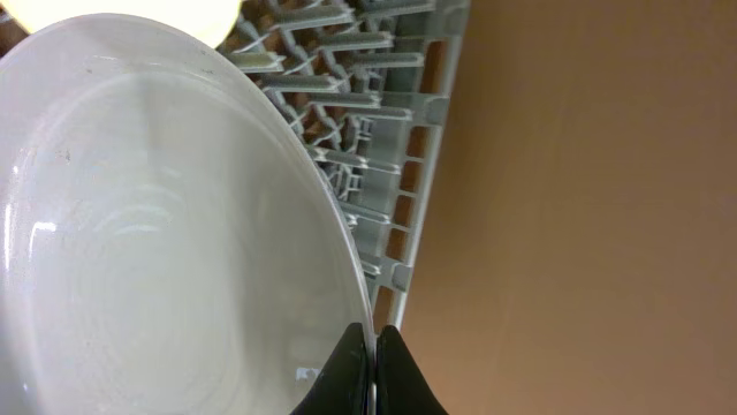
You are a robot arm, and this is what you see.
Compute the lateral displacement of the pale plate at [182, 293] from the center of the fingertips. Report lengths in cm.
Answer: left by 6.6
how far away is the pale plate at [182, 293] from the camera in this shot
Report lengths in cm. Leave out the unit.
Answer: 13.5
